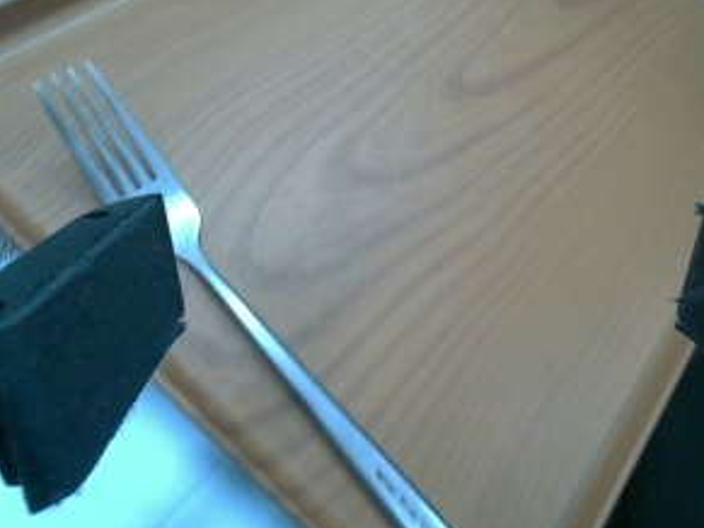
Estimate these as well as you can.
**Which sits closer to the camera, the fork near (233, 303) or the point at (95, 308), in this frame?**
Going with the point at (95, 308).

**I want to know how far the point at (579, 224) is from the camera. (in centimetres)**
That's 22.0 centimetres.

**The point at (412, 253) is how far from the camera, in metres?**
Around 0.197 metres.

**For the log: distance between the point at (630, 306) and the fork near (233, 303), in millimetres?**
Around 159 millimetres.

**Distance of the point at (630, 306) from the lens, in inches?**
That's 8.3 inches.

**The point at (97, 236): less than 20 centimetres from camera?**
Yes

